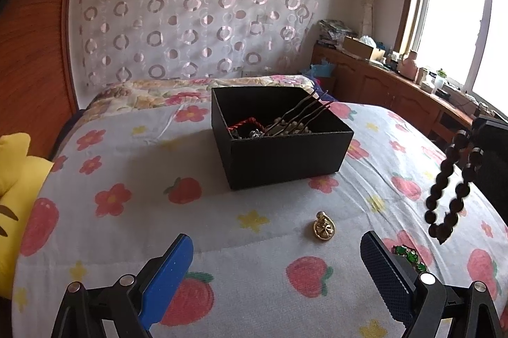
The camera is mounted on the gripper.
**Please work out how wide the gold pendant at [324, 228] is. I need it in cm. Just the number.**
2.1

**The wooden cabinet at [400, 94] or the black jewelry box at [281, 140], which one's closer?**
black jewelry box

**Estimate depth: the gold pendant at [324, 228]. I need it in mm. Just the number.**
176

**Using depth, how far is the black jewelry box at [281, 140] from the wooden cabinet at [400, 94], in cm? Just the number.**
147.9

